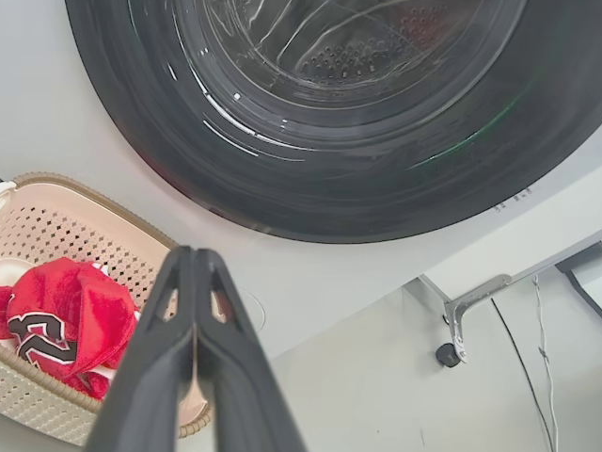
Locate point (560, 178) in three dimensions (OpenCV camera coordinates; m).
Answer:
(0.228, -0.043, 0.467)

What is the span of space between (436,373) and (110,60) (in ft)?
3.317

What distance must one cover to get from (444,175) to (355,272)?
0.488 ft

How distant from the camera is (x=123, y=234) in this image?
1.614ft

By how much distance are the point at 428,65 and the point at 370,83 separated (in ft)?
0.167

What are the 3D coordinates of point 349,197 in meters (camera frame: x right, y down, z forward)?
(0.044, -0.027, 0.457)

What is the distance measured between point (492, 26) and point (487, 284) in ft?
3.242

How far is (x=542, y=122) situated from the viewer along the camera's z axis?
40.7 cm

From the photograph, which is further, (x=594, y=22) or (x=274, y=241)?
(x=274, y=241)

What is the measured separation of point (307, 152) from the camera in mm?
456

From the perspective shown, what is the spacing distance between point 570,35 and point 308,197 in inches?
9.23

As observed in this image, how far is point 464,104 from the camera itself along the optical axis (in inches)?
16.78

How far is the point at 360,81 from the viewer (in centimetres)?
45.5

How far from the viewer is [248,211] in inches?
18.31

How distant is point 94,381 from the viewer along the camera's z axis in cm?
41.0

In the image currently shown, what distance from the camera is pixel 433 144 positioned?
44.0 cm

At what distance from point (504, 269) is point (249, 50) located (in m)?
1.026

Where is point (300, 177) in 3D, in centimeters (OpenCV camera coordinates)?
(-0.2, -4.7, 45.3)

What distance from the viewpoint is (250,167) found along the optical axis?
1.465 feet
